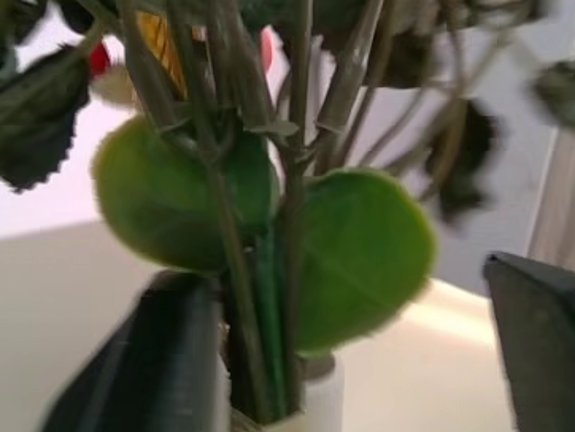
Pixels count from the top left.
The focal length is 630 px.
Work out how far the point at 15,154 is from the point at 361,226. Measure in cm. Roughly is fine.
6
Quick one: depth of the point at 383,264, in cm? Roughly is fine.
11
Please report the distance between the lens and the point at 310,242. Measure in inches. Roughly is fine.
4
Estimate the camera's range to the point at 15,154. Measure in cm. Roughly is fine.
12
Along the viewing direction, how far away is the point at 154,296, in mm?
87
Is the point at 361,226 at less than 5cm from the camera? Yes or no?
No
